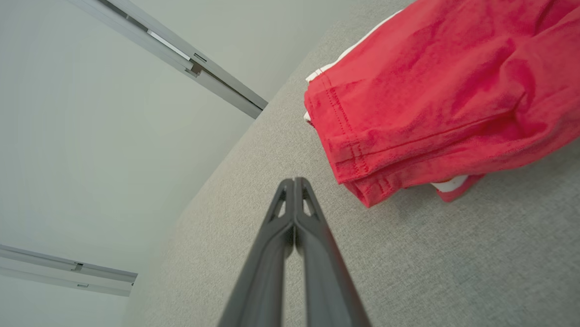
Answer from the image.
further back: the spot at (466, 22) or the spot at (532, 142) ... spot at (466, 22)
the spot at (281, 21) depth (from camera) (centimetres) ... 64.2
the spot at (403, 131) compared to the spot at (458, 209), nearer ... spot at (403, 131)
